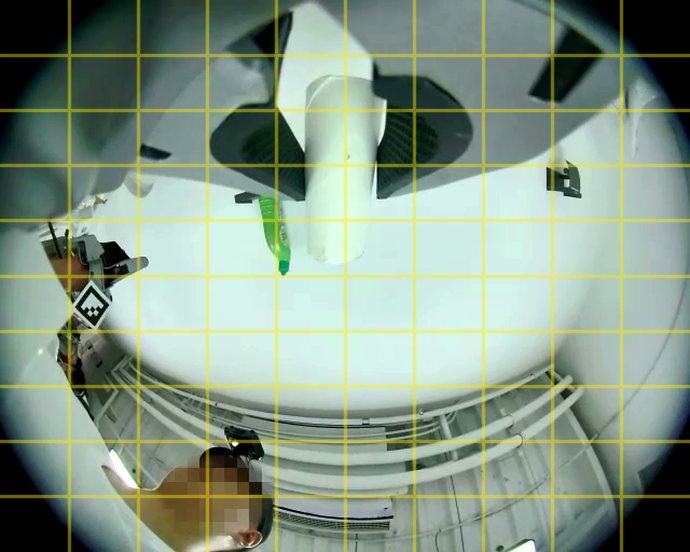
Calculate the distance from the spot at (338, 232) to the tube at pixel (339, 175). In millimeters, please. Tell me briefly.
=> That's roughly 39 mm.
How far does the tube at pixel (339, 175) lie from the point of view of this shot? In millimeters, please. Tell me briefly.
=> 97 mm, roughly.
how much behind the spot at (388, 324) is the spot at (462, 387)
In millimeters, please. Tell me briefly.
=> Around 257 mm, I think.
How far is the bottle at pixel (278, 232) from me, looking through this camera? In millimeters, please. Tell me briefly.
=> Roughly 415 mm from the viewpoint.
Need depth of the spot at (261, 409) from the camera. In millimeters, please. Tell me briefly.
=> The spot at (261, 409) sits about 1102 mm away.
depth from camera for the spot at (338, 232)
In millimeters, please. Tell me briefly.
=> That's 111 mm.
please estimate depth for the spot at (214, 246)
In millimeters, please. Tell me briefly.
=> Roughly 511 mm from the viewpoint.
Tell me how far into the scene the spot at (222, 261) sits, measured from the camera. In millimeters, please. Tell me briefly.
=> I'd say 536 mm.
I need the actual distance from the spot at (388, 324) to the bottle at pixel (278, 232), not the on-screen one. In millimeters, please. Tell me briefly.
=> That's roughly 522 mm.
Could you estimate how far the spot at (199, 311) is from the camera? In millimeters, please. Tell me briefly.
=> It's about 651 mm away.
